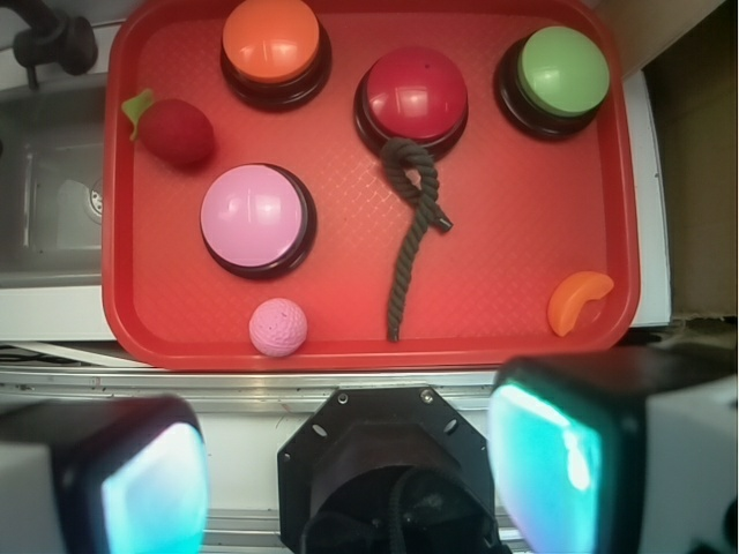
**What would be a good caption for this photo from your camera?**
A robot gripper facing a tray of colourful push buttons and small objects beside a sink.

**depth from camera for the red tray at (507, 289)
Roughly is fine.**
29 centimetres

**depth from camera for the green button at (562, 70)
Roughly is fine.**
26 centimetres

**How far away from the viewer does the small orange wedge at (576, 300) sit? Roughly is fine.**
28 centimetres

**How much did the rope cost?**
I can't tell what the rope cost just by looking at it.

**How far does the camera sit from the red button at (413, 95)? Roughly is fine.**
26 centimetres

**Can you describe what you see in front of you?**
I see a tray holding four round buttons with dark bases, a piece of dark rope, a small textured ball, an orange wedge and a red fruit-like object with a green top. The tray rests over a pale surface beside a grey sink with a dark tap. My gripper's two fingers, glossy with a bluish-green shine, are at the bottom of the view.

